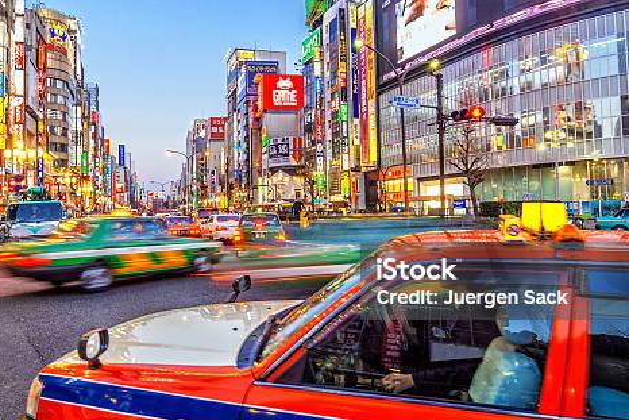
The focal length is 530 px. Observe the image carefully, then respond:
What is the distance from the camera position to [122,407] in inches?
98.5

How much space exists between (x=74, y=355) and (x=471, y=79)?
63.9 m

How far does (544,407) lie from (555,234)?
762 millimetres

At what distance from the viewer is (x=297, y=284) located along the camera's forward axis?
10.2 metres

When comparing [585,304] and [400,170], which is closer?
[585,304]

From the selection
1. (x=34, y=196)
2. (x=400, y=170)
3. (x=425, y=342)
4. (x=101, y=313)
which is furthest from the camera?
(x=400, y=170)

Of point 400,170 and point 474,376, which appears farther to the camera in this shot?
point 400,170

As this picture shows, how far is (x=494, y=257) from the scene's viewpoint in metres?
2.32

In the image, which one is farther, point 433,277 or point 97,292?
point 97,292

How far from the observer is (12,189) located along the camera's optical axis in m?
39.6

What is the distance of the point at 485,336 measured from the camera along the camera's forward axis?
2.41 meters

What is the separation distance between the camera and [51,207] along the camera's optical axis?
88.8ft

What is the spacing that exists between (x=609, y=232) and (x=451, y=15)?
224 ft

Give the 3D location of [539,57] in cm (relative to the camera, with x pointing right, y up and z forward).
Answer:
(2202, 1502, 5307)

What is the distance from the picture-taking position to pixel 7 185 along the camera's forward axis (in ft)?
131

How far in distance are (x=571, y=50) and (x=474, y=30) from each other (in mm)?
12836

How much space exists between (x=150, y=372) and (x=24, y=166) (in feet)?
230

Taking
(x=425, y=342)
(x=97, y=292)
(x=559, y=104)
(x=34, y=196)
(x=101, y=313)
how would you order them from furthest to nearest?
(x=559, y=104)
(x=34, y=196)
(x=97, y=292)
(x=101, y=313)
(x=425, y=342)

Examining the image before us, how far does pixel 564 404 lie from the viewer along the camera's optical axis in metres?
1.98

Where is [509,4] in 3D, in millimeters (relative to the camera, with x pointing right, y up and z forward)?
(20482, 21630, 56475)

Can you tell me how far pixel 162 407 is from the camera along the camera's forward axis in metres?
2.42

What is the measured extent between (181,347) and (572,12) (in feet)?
185

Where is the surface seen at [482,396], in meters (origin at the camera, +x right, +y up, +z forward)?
(0.66, -0.73, 2.18)
